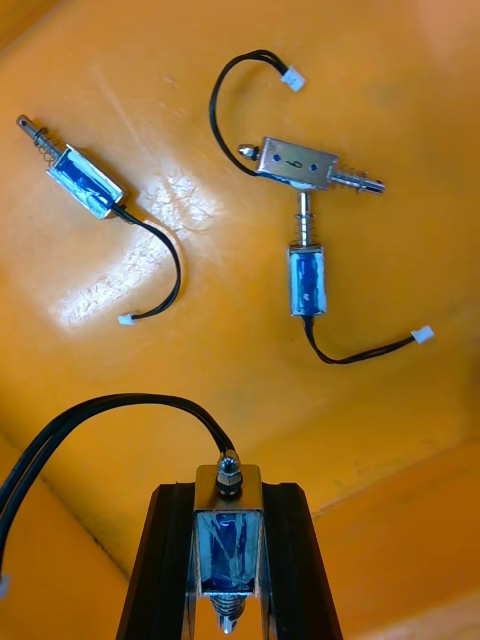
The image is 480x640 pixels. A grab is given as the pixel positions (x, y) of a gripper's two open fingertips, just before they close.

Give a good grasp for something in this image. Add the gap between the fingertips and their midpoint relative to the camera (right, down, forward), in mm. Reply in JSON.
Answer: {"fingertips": [[255, 246], [403, 179]], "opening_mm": 68, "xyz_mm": [42, -42, 170]}

